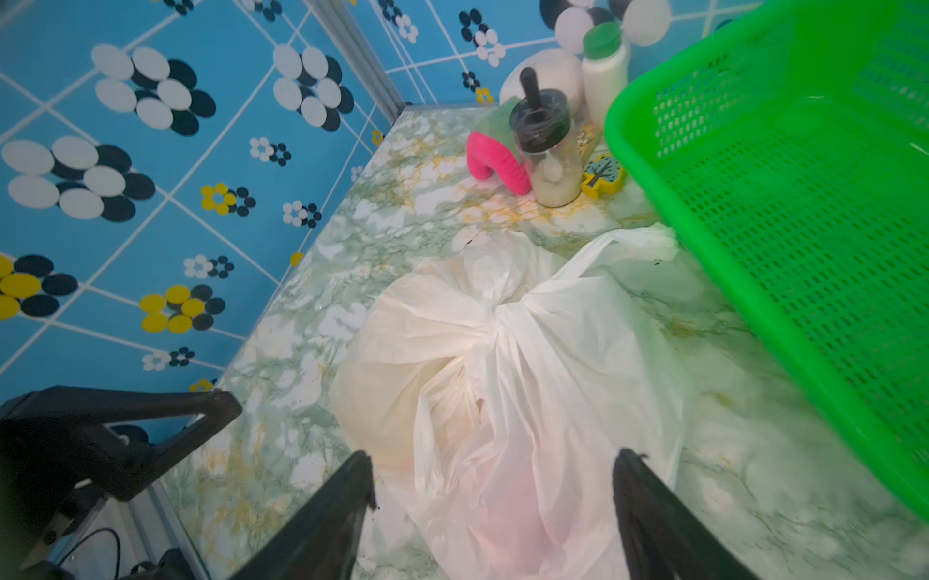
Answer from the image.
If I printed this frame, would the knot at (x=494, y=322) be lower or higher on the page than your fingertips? higher
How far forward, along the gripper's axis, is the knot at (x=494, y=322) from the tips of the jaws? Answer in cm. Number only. 14.5
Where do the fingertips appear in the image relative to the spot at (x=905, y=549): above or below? above
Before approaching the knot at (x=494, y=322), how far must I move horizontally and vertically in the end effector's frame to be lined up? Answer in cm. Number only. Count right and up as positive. (0.9, -4.7)
